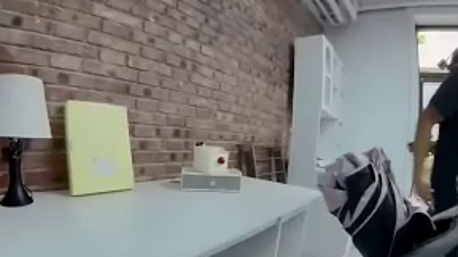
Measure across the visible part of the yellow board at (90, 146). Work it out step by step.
Actual size ≈ 23.1 cm
Opposite edges: (66, 149), (130, 143)
Size in pixels = √((130 − 66)² + (149 − 143)²) = 64 px
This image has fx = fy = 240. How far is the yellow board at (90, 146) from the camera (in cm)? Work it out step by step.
Distance from the camera = focal length × actual size / size in pixels = 240 × 23.1 / 64 = 86.6 cm
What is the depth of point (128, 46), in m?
0.92
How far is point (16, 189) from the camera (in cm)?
59.5
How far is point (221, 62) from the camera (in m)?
1.35
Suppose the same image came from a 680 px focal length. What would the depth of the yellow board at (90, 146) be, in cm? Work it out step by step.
Distance from the camera = focal length × actual size / size in pixels = 680 × 23.1 / 64 = 245.4 cm
